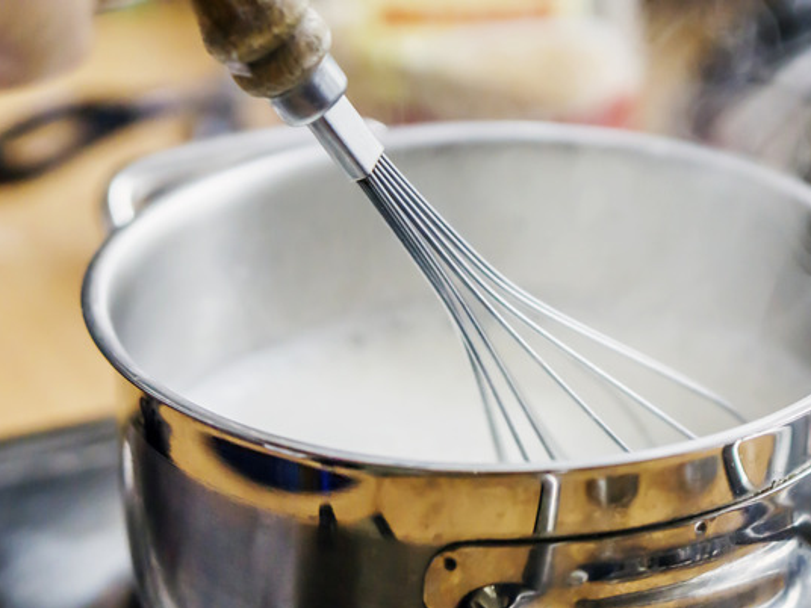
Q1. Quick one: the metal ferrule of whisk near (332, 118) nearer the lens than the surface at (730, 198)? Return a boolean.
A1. true

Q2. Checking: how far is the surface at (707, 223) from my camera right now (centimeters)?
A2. 52.0cm

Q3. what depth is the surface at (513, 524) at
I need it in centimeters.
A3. 36.9cm

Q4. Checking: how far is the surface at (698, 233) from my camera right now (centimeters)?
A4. 52.7cm

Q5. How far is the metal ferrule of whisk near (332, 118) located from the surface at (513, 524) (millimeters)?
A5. 110mm

